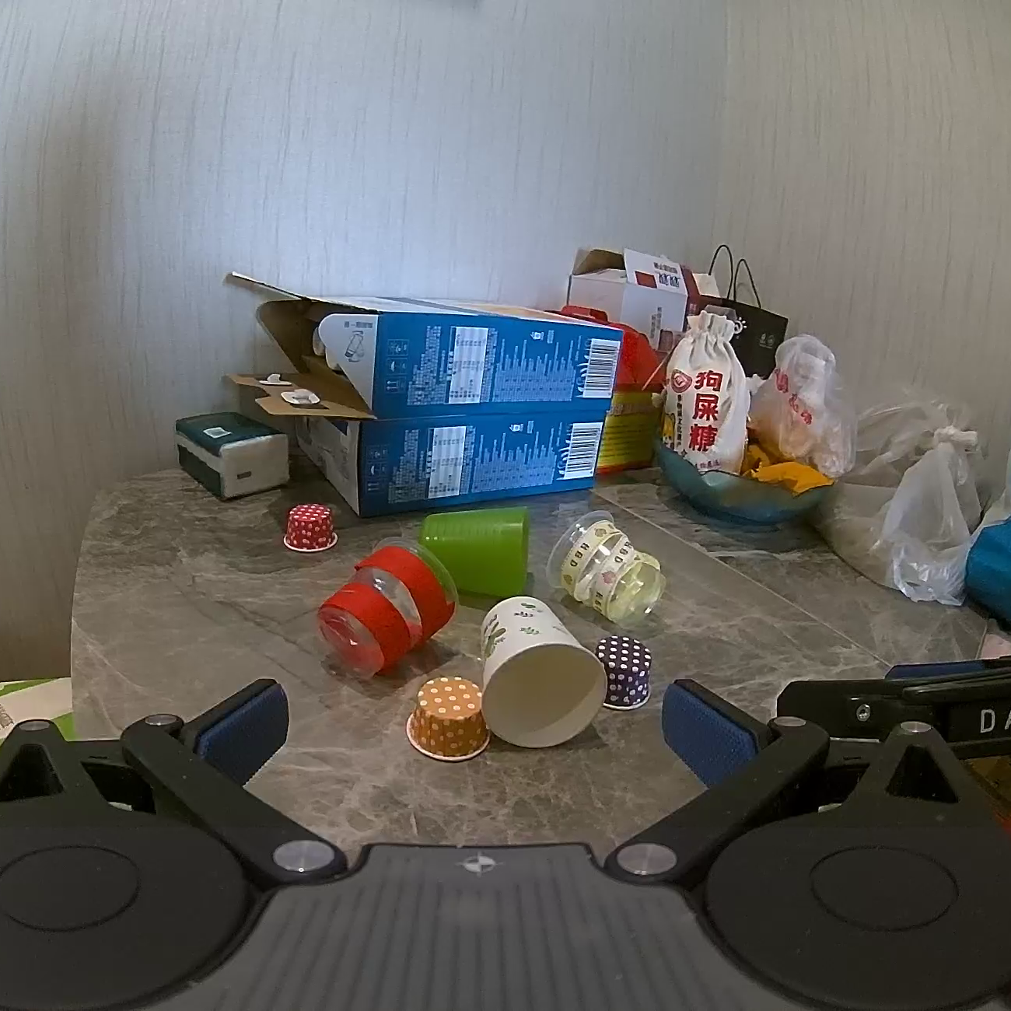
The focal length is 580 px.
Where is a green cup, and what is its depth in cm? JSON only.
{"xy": [480, 545], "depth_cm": 43.4}
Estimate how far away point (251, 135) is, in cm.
53.3
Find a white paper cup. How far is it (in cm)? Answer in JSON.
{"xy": [544, 686], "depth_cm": 30.9}
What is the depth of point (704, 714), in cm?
11.5
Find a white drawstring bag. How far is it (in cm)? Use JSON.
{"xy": [704, 384], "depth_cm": 60.7}
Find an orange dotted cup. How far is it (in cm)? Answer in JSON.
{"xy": [445, 728], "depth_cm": 30.5}
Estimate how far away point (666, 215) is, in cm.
92.4
